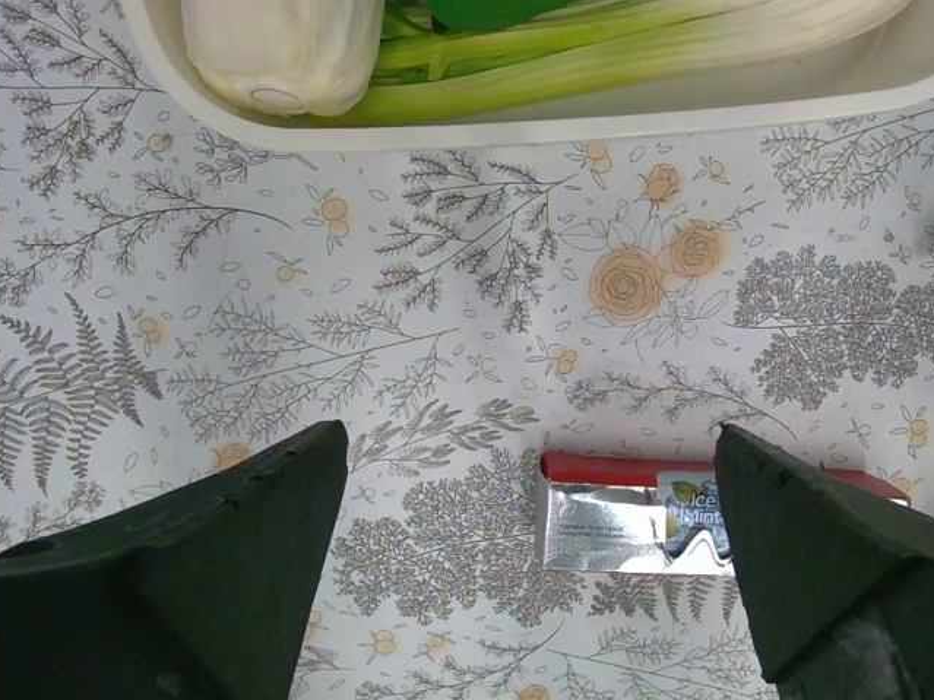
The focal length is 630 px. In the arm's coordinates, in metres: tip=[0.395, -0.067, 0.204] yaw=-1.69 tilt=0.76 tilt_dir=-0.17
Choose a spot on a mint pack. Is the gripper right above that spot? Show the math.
Mint pack: at (629, 518)
Where the gripper would land: (512, 351)
Offset right in the image: about 0.057 m
Offset up in the image: about -0.079 m
Image right, in the arm's axes = (cos(yaw), sin(yaw)) = (cos(-1.69), sin(-1.69)) = (-0.119, -0.993)
Image up, in the arm's axes = (-sin(yaw), cos(yaw)) = (0.993, -0.119)
Move = offset right * image right + offset up * image up = 0.057 * (-0.119, -0.993) + (-0.079) * (0.993, -0.119) = (-0.085, -0.047) m
New position = tip + move = (0.395, -0.067) + (-0.085, -0.047) = (0.310, -0.114) m
Length of the move = sqrt((-0.085)^2 + (-0.047)^2) = 0.097 m
Lined up (within 0.02 m)? 0.097 >= 0.02, so no
